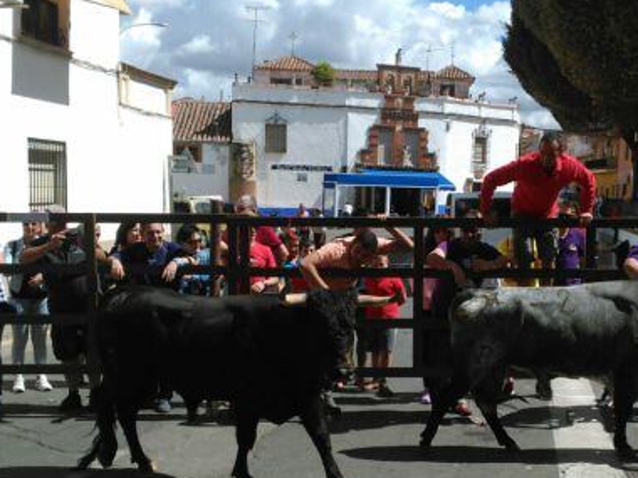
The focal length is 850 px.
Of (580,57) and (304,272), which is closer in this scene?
(304,272)

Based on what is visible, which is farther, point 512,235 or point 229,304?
point 512,235

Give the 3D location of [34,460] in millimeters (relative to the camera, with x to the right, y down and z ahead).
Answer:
(-1956, 1534, 5993)

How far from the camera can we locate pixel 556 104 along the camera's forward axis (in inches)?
1385

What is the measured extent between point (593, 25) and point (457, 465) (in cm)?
1543

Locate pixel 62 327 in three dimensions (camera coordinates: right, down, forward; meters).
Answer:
(-2.16, 0.76, 7.39)

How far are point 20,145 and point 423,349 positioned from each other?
37.1ft

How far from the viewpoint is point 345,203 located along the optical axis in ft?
111

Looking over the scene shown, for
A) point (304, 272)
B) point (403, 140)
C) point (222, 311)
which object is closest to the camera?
point (222, 311)

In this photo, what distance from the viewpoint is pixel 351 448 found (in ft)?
20.2

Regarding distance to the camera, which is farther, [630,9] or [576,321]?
[630,9]

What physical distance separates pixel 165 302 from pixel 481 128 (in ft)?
180

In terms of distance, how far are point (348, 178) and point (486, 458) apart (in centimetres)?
2697

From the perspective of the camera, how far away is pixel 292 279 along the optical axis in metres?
7.77

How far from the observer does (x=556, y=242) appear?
25.2 ft

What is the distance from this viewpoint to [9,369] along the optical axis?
7.29 metres

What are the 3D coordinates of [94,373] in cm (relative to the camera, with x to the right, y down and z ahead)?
(-185, 112, 718)

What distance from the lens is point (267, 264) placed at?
7889 mm

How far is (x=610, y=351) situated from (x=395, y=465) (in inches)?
67.3

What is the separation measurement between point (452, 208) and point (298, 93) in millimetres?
26419

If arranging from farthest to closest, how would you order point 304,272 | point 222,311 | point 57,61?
point 57,61 → point 304,272 → point 222,311

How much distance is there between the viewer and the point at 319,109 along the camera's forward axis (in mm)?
53955

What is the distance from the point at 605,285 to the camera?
6041 millimetres
